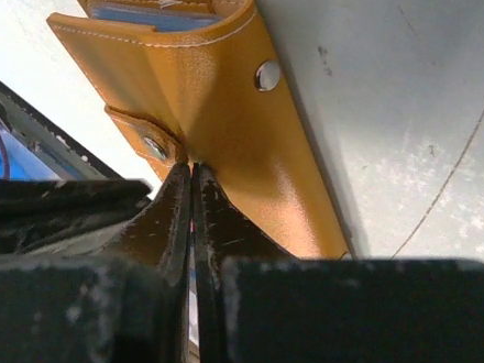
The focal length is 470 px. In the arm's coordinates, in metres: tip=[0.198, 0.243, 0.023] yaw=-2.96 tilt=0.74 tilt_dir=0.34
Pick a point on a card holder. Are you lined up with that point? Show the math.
Card holder: pixel (179, 66)
Spot straight below the gripper: (223, 139)
Offset right in the image ≈ -0.001 m
Offset up in the image ≈ 0.055 m
Image right, in the arm's axes = (cos(yaw), sin(yaw)) = (cos(-2.96), sin(-2.96)) = (-0.984, -0.181)
Image up, in the arm's axes = (-sin(yaw), cos(yaw)) = (0.181, -0.984)
Move = offset right × image right + offset up × image up = -0.001 × (-0.984, -0.181) + 0.055 × (0.181, -0.984) = (0.011, -0.054) m
Goal = tip + move = (0.198, 0.243) + (0.011, -0.054) = (0.209, 0.189) m
Length of the move = √(0.011² + (-0.054)²) = 0.055 m
Lined up (within 0.02 m)? 0.055 ≥ 0.02, so no
